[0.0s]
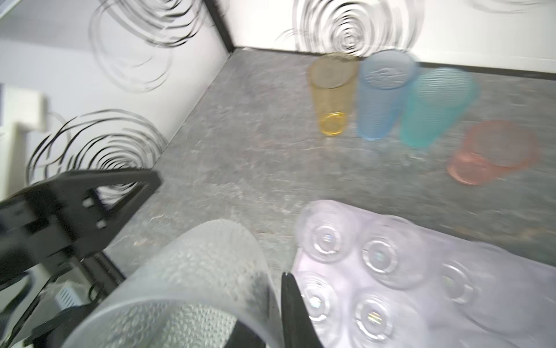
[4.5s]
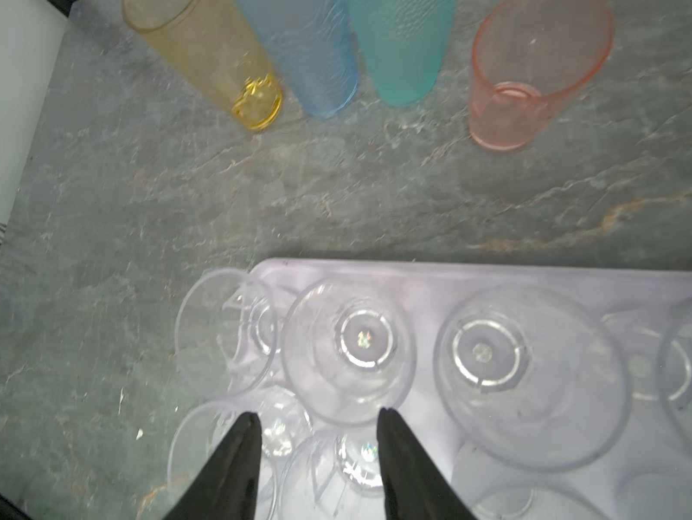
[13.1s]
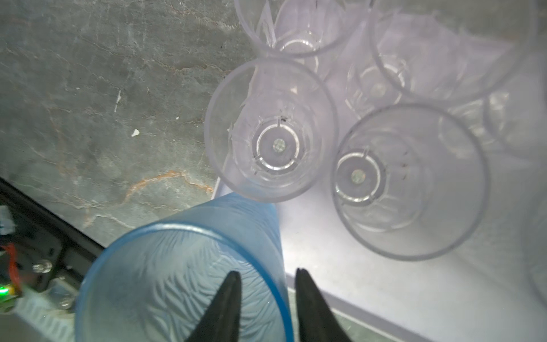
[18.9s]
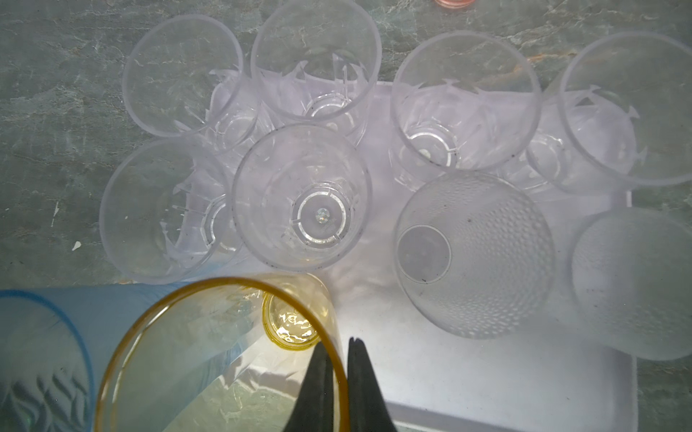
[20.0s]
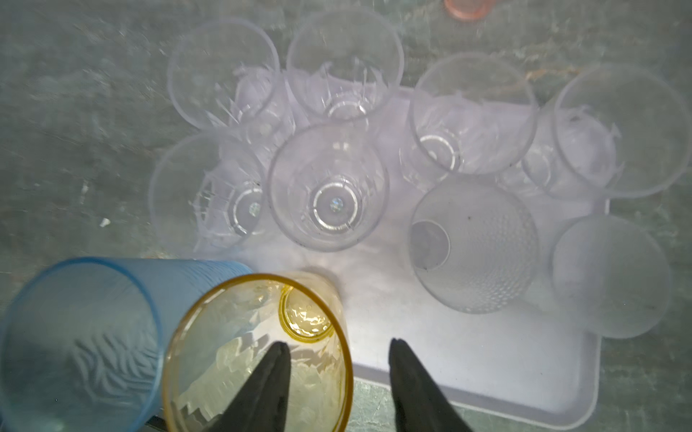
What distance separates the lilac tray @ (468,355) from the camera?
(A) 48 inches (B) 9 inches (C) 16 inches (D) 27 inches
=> (B)
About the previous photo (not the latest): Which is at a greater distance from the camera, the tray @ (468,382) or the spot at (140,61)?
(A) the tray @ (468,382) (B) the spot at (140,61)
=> (A)
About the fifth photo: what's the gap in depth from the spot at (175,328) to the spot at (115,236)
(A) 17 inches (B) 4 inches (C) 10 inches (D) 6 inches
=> (D)
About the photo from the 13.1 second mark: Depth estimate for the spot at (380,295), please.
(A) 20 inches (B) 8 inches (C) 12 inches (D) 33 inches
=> (B)
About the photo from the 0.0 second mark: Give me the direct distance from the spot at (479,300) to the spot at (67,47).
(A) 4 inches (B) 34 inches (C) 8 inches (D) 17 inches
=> (B)
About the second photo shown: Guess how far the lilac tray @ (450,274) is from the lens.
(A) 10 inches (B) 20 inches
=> (A)
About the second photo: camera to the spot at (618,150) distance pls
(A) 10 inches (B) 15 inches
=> (A)
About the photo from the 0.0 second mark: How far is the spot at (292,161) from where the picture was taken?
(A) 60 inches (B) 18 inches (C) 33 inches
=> (B)
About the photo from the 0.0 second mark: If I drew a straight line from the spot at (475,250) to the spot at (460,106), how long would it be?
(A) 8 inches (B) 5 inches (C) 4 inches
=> (A)
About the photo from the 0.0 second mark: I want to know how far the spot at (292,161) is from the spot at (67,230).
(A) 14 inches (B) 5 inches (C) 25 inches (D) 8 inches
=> (A)
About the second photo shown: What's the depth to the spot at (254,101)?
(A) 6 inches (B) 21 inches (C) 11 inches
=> (C)
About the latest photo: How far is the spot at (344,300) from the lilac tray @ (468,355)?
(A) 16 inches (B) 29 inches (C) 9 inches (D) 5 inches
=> (D)
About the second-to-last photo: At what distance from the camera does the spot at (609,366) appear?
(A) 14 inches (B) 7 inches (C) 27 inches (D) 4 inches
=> (B)
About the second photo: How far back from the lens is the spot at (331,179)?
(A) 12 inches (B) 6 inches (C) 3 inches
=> (A)
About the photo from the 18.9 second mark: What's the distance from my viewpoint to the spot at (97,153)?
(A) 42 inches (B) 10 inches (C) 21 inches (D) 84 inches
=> (B)
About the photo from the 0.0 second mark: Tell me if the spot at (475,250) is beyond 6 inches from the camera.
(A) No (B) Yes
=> (B)
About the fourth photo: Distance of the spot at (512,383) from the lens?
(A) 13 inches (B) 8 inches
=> (B)
